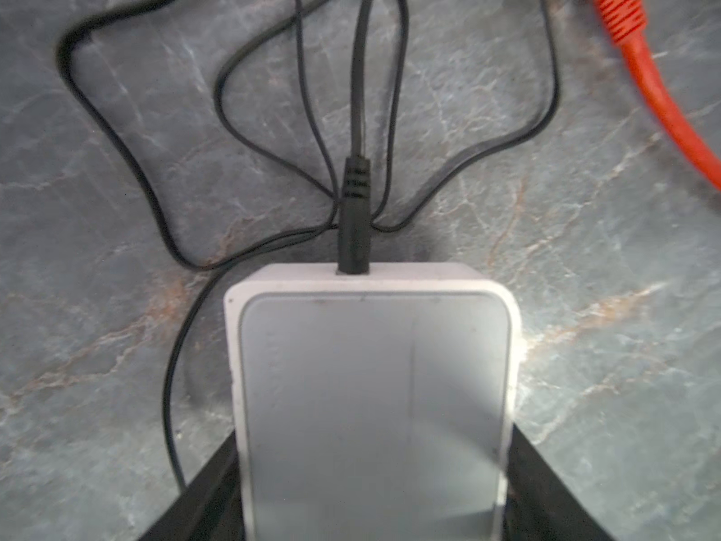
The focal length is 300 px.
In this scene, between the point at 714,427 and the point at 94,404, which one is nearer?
the point at 94,404

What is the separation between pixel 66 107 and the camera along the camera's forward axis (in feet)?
0.291

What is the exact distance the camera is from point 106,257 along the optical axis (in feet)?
0.322

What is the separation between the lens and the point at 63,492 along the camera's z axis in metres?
0.114

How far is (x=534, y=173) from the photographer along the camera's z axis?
0.343 feet

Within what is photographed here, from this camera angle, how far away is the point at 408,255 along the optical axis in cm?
10.6

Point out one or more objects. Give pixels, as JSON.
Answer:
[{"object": "white switch", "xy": [374, 398]}, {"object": "black power lead", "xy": [354, 224]}]

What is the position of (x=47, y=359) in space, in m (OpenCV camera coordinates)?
(-0.103, 0.027, 0.103)

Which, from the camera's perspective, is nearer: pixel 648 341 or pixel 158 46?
pixel 158 46

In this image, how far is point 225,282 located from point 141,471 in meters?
0.075

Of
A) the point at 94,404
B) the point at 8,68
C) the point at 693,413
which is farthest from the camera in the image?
the point at 693,413

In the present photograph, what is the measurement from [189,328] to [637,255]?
16.7cm

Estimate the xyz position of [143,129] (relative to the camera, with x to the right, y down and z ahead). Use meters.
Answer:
(-0.064, -0.039, 0.091)

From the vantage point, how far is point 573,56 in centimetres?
9.8

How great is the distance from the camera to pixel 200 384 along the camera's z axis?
0.360ft

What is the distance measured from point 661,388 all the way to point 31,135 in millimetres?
244

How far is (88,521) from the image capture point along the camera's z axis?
11.7 centimetres

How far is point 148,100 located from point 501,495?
13.9 cm
